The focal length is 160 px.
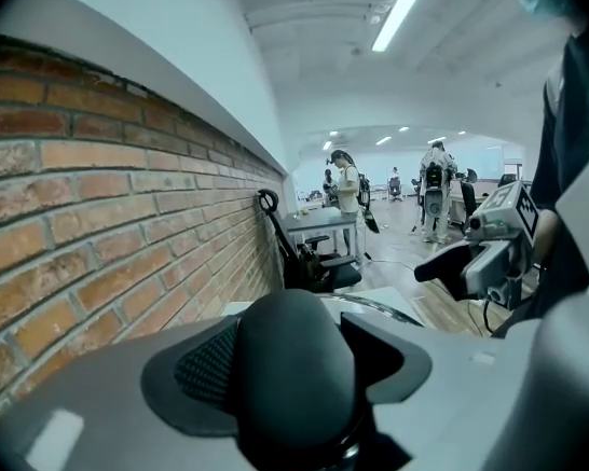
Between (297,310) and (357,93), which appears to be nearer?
(297,310)

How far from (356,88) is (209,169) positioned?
9.940ft

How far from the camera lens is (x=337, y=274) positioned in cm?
108.7

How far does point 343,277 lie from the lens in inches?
46.30

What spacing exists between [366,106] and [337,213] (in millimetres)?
2045

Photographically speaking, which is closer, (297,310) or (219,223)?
(297,310)

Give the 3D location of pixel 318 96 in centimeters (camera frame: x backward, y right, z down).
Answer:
(-224.9, 42.9, -235.3)

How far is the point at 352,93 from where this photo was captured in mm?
2152

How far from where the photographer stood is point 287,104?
2.349 m

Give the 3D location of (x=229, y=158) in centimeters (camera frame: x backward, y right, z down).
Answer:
(-75.4, -33.3, -39.5)

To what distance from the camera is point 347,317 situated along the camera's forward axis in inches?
3.87

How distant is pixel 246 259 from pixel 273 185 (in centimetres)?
125.6

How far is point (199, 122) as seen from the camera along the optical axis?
0.491 metres

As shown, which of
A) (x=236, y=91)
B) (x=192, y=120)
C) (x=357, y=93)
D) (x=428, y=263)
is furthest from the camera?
(x=357, y=93)

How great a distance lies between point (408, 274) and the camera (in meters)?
1.850

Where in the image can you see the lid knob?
(293, 381)

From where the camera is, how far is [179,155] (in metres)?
0.400

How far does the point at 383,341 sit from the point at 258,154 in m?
1.286
